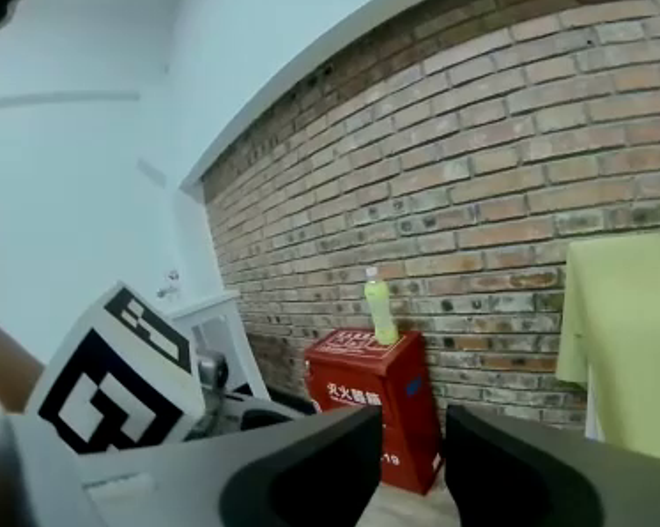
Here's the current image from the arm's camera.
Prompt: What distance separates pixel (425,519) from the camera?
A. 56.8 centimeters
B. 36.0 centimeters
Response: A

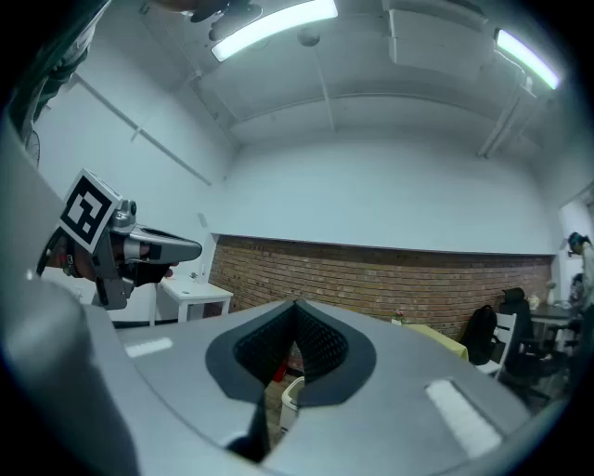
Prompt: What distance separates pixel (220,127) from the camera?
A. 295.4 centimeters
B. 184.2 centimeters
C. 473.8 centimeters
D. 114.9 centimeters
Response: B

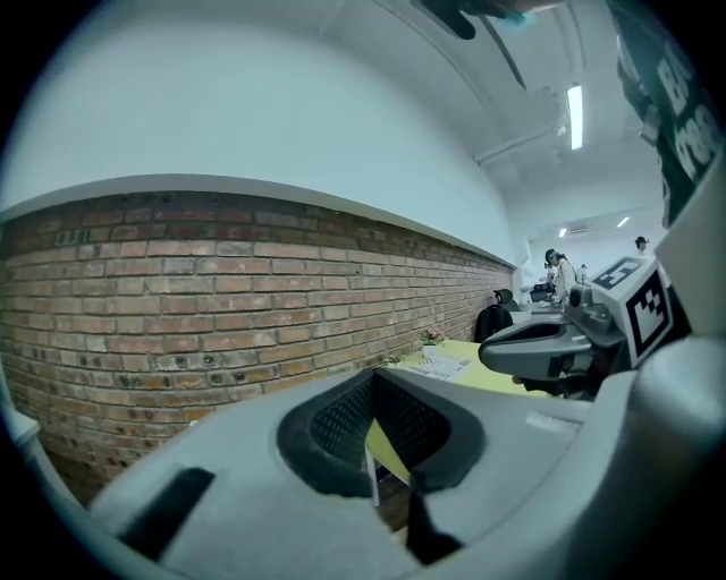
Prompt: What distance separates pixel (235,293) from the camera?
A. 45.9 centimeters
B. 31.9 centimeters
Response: A

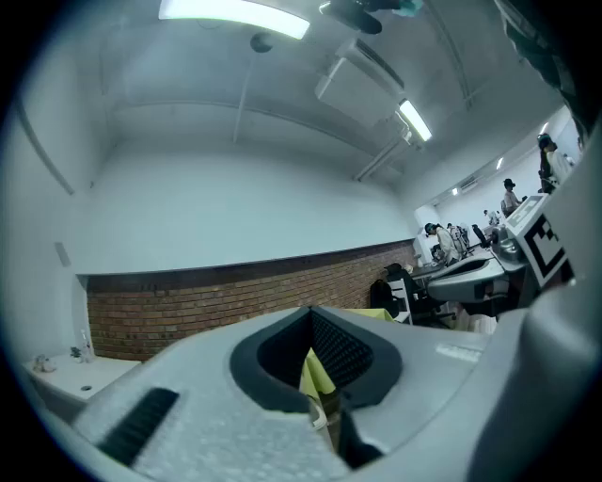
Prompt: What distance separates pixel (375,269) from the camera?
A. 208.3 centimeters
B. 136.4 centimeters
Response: A

